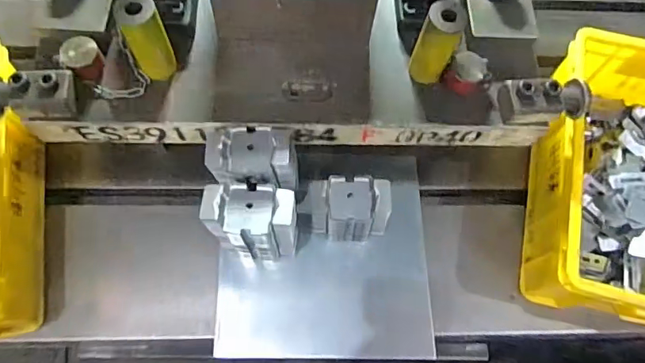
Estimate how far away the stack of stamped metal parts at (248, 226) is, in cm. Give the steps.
Endpoints: (199, 217), (296, 217)
True size ≈ 11.1 cm
Apparent size = 296 - 199 = 97 px
Focal length ≈ 480 px
Distance from the camera = focal length * true size / apparent size = 480 * 11.1 / 97 = 54.9 cm
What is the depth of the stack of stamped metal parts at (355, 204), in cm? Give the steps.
Endpoints: (310, 207), (392, 207)
True size ≈ 9.9 cm
Apparent size = 392 - 310 = 82 px
Distance from the camera = focal length * true size / apparent size = 480 * 9.9 / 82 = 58.0 cm
